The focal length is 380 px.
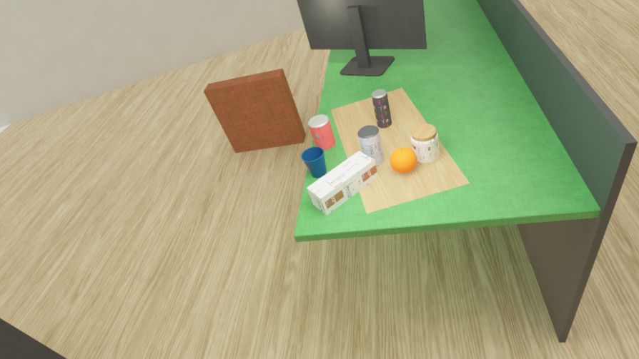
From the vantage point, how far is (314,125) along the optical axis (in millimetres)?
1280

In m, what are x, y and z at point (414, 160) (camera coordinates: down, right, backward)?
(-0.058, 0.282, -1.113)

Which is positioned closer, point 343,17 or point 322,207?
point 322,207

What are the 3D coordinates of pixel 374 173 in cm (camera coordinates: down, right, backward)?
(-2.0, 16.7, -115.1)

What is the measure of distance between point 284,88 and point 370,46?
2.725 feet

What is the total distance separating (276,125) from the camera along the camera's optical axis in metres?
2.56

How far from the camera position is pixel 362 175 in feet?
3.68

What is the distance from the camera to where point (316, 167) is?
1203 mm

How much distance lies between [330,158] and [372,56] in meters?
0.73

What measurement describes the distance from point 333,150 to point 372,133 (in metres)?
0.23

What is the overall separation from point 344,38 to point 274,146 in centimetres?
115.7

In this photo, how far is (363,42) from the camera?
63.92 inches

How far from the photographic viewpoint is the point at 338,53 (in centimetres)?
193.1

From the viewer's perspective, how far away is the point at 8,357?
1515 millimetres

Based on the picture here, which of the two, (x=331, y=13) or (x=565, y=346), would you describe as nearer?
(x=565, y=346)

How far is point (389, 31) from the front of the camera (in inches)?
61.21

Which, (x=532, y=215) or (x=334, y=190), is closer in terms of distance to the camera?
(x=532, y=215)
